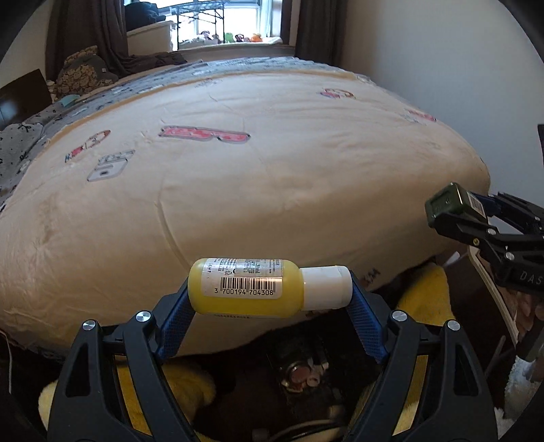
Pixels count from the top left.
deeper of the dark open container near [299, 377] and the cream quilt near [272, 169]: dark open container
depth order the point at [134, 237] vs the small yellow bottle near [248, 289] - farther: point at [134, 237]
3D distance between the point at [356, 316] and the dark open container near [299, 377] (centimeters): 48.1
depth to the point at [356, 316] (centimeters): 8.6
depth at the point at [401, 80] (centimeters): 105.4
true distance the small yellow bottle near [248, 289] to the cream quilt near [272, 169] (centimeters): 13.7
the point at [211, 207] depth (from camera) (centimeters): 16.8
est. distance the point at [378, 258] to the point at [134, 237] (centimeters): 25.6
